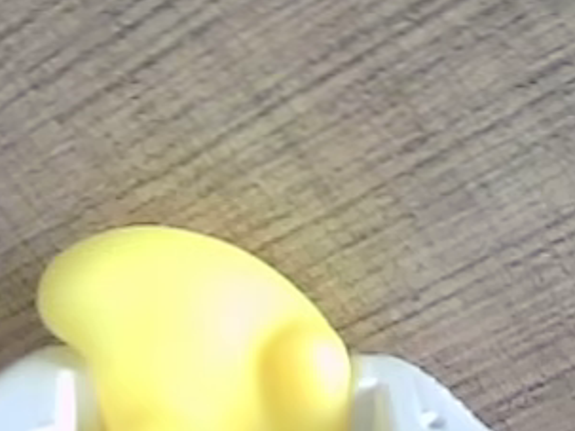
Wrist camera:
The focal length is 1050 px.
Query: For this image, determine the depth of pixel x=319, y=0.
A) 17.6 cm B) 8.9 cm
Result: B
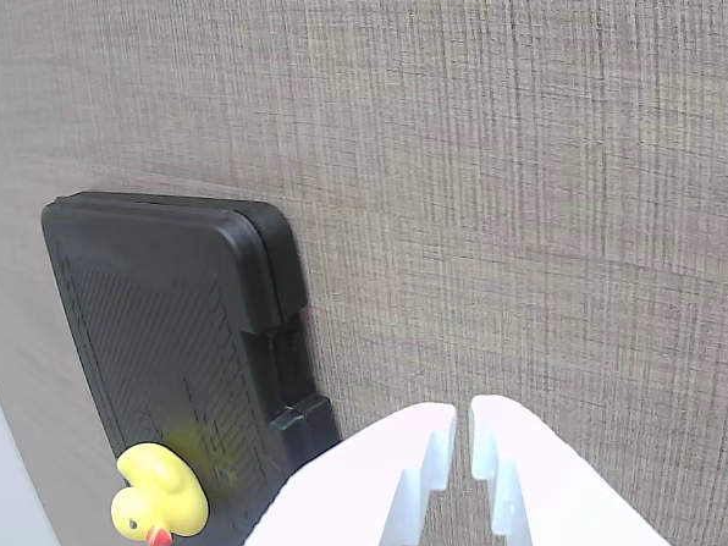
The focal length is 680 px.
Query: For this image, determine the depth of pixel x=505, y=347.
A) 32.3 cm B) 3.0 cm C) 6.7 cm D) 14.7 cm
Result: D
